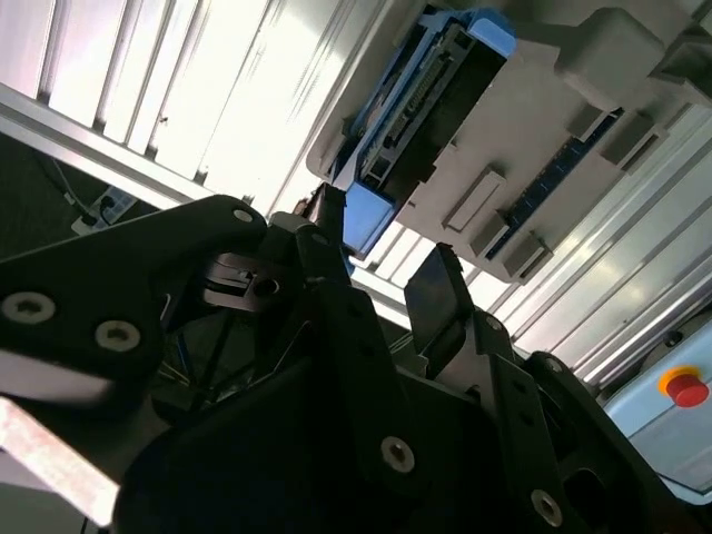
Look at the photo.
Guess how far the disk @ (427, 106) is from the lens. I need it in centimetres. 16.7
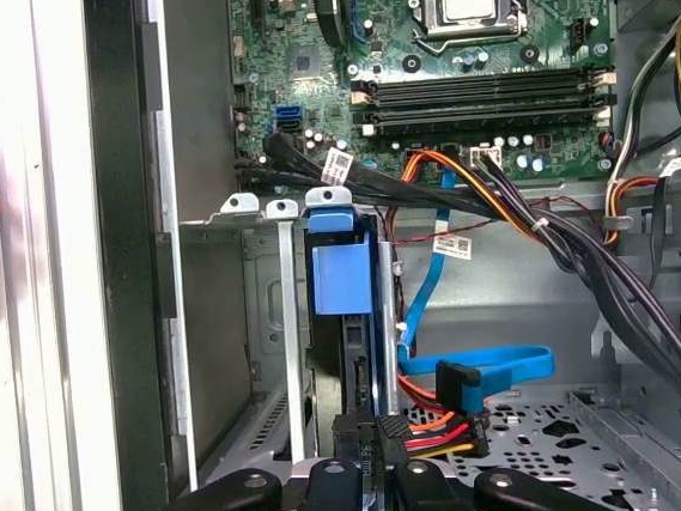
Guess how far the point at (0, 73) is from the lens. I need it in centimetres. 36.0
